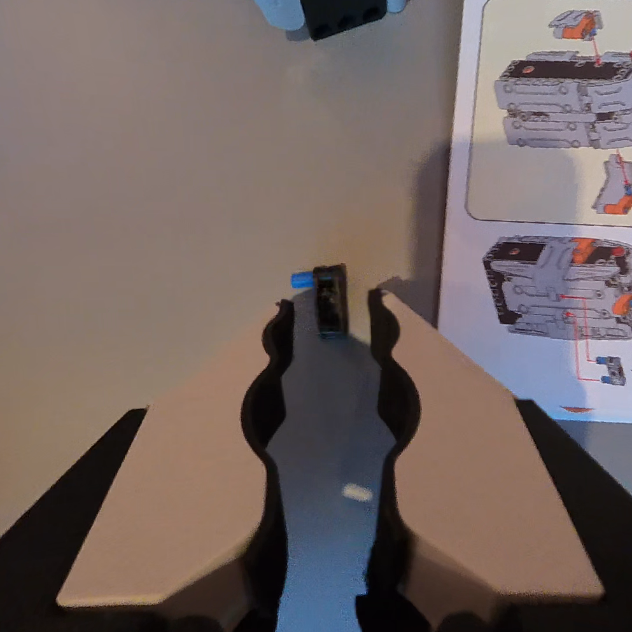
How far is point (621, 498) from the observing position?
7.3 centimetres

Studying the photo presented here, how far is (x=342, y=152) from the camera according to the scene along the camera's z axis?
0.552 ft

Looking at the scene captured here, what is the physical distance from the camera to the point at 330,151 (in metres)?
0.169

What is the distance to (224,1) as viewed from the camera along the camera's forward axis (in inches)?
6.96

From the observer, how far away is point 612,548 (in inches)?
2.58

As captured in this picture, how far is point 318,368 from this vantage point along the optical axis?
166mm

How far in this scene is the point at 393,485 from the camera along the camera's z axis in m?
0.077

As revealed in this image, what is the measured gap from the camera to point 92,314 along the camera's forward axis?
0.178 m

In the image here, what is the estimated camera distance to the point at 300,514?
6.45 inches

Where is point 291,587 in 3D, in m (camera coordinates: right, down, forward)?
(-0.008, 0.089, 0.163)
